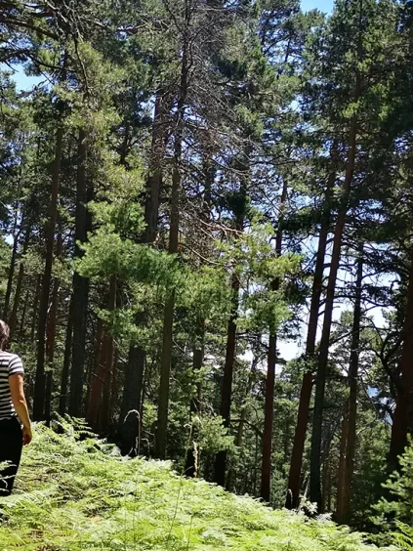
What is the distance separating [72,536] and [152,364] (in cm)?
2286

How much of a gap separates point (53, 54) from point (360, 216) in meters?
11.3

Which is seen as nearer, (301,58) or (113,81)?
(113,81)

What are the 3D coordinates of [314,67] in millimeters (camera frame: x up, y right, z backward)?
(6593, 3464, -20234)

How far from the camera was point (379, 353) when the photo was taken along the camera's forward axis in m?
19.1

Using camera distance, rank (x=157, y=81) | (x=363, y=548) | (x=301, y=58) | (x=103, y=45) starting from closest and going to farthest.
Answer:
(x=363, y=548) → (x=103, y=45) → (x=157, y=81) → (x=301, y=58)

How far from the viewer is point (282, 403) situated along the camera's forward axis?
3338 cm

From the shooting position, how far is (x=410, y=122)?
41.2 ft

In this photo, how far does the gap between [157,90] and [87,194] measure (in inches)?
307

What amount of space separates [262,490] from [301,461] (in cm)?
165

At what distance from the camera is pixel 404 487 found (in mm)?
10721

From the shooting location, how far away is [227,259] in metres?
13.2

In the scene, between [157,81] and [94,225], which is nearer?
[157,81]

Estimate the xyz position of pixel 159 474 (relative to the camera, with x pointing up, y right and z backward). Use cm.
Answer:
(-241, -57, -694)

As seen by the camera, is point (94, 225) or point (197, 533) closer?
point (197, 533)

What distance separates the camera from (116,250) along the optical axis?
530 inches

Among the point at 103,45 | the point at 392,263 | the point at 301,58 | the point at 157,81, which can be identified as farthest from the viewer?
the point at 301,58

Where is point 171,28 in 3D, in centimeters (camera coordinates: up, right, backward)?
(560, -83, -1443)

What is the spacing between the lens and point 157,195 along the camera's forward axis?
17190 mm

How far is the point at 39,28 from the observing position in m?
10.3

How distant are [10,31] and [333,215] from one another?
10029 mm

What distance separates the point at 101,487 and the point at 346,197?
533 inches

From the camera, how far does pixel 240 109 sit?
16.7m
